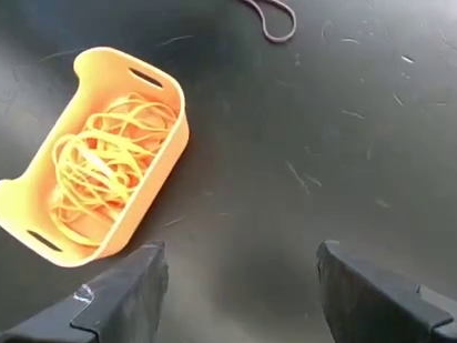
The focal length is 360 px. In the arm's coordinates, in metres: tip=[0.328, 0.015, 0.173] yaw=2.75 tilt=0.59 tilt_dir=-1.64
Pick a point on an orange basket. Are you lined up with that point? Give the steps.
Orange basket: at (112, 73)
Going straight down, the gripper lands at: (276, 267)
Gap right in the image ≈ -0.127 m
Gap up in the image ≈ 0.158 m
Image right, in the arm's axes = (cos(yaw), sin(yaw)) = (cos(2.75), sin(2.75)) = (-0.924, 0.382)
Image up, in the arm's axes = (-sin(yaw), cos(yaw)) = (-0.382, -0.924)
Move = gap right × image right + gap up × image up = -0.127 × (-0.924, 0.382) + 0.158 × (-0.382, -0.924) = (0.057, -0.195) m
Target = tip + move = (0.328, 0.015) + (0.057, -0.195) = (0.385, -0.180) m
Distance to move = √(0.057² + (-0.195)²) = 0.203 m
Lined up (within 0.02 m)? 0.203 ≥ 0.02, so no
